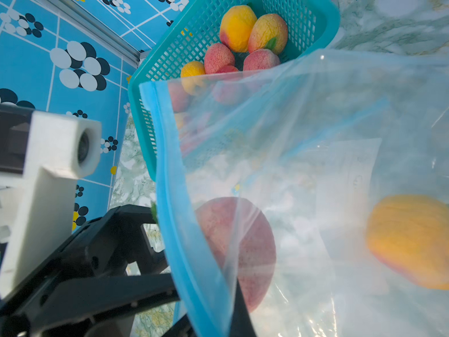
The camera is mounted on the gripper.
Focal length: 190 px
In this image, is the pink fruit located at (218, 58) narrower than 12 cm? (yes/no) yes
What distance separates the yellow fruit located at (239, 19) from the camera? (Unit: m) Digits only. 0.353
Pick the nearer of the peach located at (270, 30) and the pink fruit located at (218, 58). peach
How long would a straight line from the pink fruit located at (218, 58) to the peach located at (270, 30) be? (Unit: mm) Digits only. 101
